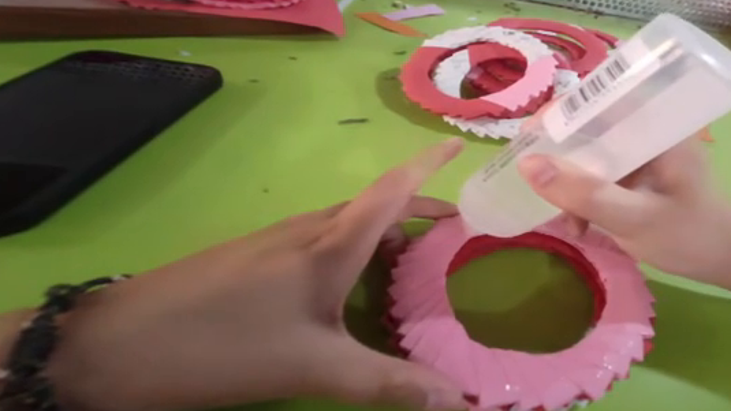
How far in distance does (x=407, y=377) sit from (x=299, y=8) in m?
0.384

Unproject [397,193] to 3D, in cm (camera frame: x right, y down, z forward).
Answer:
(1.2, -0.6, 16.9)

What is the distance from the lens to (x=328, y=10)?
402 mm

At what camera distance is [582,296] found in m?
0.187

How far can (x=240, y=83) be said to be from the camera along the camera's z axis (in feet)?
1.117

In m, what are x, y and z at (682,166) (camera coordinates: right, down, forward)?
(0.108, -0.016, 0.126)

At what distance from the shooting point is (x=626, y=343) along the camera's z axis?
0.490 ft

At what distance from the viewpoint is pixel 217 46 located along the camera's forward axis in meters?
0.379

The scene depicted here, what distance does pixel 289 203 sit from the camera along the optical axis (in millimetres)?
250

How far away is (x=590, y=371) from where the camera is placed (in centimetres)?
14.5

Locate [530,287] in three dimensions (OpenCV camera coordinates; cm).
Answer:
(7.3, 5.1, 19.4)

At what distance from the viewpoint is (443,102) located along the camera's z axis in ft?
0.964

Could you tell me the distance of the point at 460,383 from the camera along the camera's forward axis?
15.0 cm

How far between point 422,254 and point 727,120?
12.85 inches
